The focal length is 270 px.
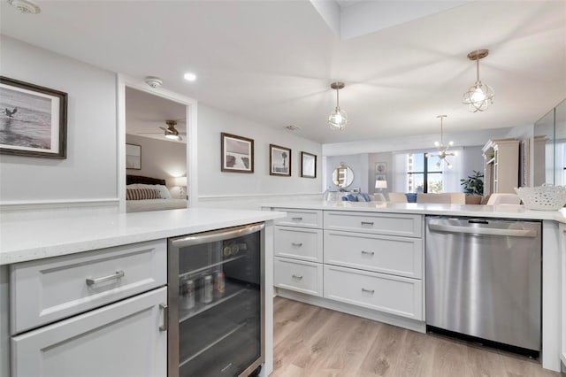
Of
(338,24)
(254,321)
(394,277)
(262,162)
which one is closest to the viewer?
(254,321)

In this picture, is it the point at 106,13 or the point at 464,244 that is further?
the point at 464,244

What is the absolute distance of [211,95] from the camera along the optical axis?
2.77m

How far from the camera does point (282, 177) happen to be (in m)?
4.48

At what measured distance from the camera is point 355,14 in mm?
1726

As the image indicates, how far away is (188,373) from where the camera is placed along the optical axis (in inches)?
44.3

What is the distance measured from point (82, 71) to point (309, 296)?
8.61 feet

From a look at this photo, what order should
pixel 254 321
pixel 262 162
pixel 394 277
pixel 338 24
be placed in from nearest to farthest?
pixel 254 321, pixel 338 24, pixel 394 277, pixel 262 162

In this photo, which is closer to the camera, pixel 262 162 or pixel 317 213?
pixel 317 213

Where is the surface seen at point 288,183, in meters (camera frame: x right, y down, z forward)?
(0.10, -0.08, 4.69)

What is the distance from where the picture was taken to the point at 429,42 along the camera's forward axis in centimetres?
181

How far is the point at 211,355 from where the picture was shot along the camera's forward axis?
1249 millimetres

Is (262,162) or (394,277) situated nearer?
(394,277)

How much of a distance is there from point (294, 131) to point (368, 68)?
95.6 inches

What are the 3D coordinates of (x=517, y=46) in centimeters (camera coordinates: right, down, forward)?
(161, -97, 186)

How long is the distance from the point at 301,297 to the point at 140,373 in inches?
73.0

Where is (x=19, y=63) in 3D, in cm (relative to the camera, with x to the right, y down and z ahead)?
(-166, -79, 171)

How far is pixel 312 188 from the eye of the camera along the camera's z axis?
5527 millimetres

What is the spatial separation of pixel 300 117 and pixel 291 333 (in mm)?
2647

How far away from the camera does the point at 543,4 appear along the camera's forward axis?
1.43 metres

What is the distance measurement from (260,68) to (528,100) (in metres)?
3.09

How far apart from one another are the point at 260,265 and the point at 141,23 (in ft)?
5.03

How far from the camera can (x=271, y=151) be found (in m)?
4.15
